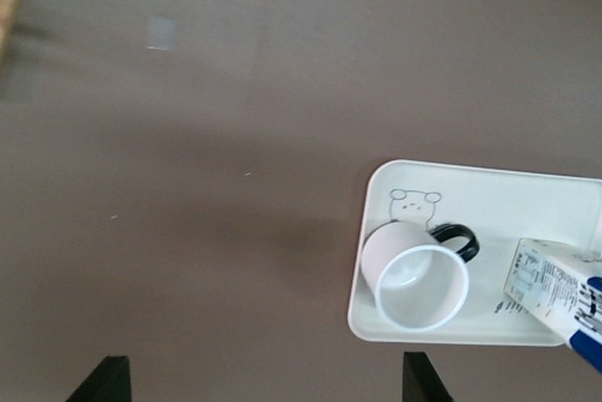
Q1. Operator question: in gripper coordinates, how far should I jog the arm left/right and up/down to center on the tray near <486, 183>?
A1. 22.3 centimeters right, 3.7 centimeters up

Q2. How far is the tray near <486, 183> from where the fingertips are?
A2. 42.9 centimeters

